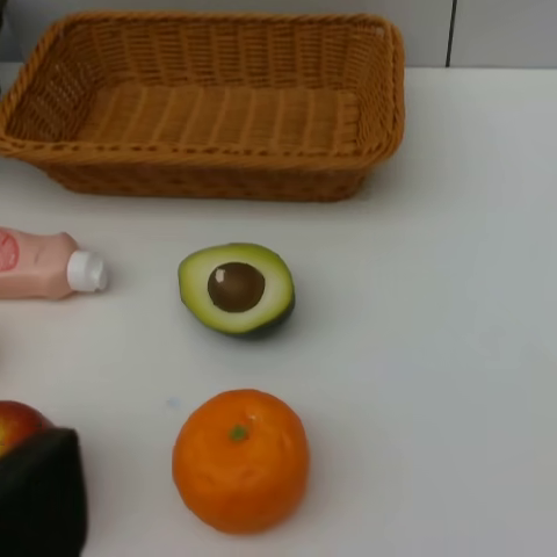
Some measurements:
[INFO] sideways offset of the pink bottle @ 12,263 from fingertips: Left: 21.8 centimetres.
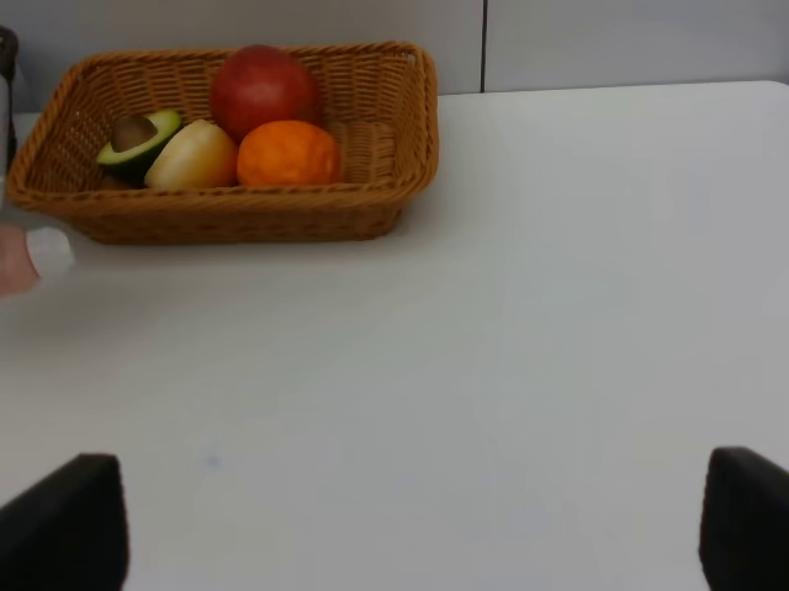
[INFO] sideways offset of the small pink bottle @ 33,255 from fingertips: Left: 18.5 centimetres.
